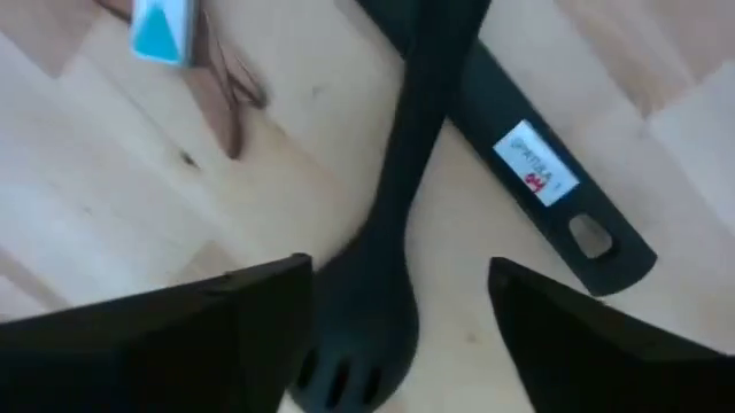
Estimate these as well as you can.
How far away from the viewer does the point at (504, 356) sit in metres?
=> Roughly 0.153 metres.
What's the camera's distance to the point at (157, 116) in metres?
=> Roughly 0.131 metres.
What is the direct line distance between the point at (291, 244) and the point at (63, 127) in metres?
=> Roughly 0.094 metres.
